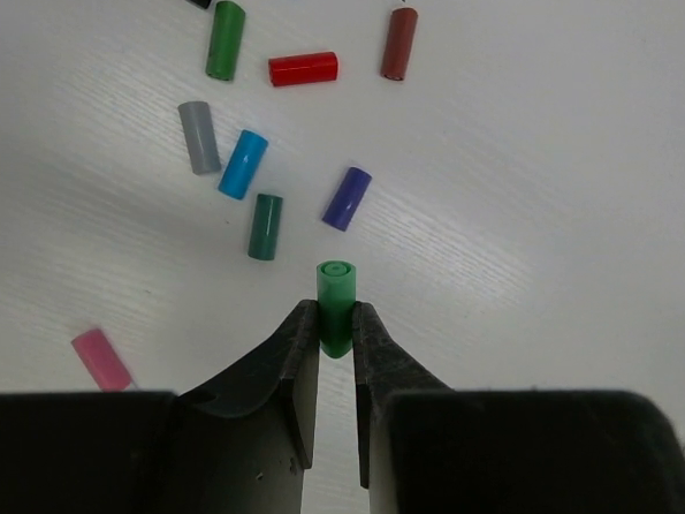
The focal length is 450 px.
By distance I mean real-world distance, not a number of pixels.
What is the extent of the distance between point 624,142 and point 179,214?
0.247m

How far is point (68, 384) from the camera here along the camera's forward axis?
0.207m

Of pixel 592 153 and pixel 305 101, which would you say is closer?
pixel 305 101

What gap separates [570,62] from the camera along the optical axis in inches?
9.41

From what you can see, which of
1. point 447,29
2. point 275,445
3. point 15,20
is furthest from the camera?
point 447,29

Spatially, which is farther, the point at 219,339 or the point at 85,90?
the point at 219,339

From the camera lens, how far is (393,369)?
0.288 feet

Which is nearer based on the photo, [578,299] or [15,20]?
[15,20]

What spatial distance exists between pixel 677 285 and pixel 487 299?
0.450 ft

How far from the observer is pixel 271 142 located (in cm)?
21.1

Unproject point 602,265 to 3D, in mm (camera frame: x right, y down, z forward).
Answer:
(157, 5, 265)

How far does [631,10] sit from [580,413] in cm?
29.3

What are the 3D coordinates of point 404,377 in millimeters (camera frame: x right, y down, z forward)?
(12, 22, 83)

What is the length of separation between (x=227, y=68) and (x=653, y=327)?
0.963ft

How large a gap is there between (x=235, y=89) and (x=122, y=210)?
7.4cm

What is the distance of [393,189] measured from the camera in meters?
0.228

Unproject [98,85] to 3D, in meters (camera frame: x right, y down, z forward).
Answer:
(-0.103, -0.072, 0.191)

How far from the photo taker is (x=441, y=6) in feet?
0.718

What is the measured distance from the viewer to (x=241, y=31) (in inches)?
7.73

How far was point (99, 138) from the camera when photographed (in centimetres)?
19.5

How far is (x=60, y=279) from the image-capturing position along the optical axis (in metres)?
0.200

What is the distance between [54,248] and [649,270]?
1.071 feet

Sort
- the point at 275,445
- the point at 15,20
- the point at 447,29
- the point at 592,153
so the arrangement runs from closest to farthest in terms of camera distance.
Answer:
the point at 275,445, the point at 15,20, the point at 447,29, the point at 592,153
